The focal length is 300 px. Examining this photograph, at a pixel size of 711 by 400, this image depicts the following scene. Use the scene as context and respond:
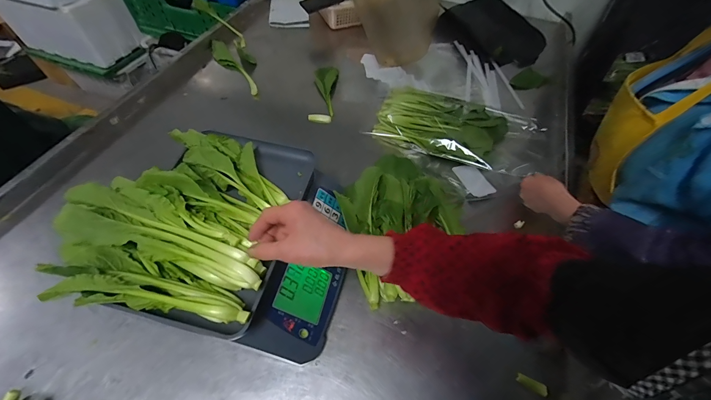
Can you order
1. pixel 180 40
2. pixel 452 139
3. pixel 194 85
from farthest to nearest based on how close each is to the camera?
pixel 180 40 > pixel 194 85 > pixel 452 139

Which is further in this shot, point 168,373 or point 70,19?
point 70,19

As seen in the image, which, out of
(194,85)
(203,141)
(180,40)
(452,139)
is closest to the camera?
(203,141)

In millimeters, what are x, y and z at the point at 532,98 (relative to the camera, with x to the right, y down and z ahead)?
(504, -288, 860)

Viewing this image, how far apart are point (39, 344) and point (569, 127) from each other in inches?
46.61

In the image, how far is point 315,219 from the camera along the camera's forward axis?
34.6 cm

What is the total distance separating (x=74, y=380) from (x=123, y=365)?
70mm

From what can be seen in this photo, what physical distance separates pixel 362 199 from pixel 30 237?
65.7 cm

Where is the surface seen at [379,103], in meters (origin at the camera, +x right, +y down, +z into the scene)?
(0.065, -0.265, 0.829)

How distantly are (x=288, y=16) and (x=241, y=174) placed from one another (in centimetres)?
92.5

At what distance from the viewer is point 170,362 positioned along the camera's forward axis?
476 mm

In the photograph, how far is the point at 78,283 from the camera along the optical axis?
378 millimetres

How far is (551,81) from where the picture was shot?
0.897 metres

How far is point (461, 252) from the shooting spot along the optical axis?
1.102 ft

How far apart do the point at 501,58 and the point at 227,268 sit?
3.420 ft

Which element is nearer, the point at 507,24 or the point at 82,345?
the point at 82,345

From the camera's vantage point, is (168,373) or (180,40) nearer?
(168,373)

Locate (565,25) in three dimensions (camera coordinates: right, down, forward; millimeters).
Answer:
(702, -582, 1011)

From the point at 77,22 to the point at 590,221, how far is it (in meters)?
2.056

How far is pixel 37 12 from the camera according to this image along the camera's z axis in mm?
1369

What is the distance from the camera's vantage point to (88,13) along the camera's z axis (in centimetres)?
140.3

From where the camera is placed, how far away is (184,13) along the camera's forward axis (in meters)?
1.192

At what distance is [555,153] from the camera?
2.470 ft
